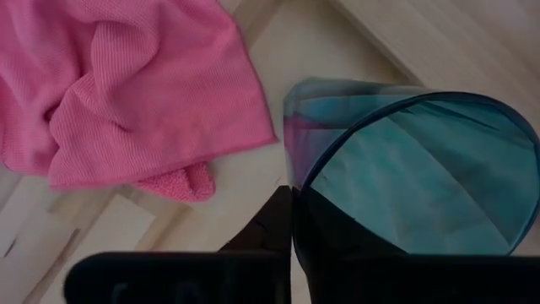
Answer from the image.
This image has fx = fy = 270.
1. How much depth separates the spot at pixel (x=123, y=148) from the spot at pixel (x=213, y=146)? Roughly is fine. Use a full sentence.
Depth-wise, the spot at pixel (x=213, y=146) exceeds the spot at pixel (x=123, y=148) by 3 cm.
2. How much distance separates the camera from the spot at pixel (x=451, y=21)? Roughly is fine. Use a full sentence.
The distance between the camera and the spot at pixel (x=451, y=21) comes out to 20 cm.
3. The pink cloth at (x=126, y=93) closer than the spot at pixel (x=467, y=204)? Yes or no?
no
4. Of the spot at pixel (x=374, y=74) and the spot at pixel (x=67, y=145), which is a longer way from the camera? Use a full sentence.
As for the spot at pixel (x=374, y=74) and the spot at pixel (x=67, y=145), the farther away is the spot at pixel (x=374, y=74).
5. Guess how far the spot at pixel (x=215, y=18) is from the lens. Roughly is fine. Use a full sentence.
From the viewpoint of this photo, the spot at pixel (x=215, y=18) is 22 cm away.
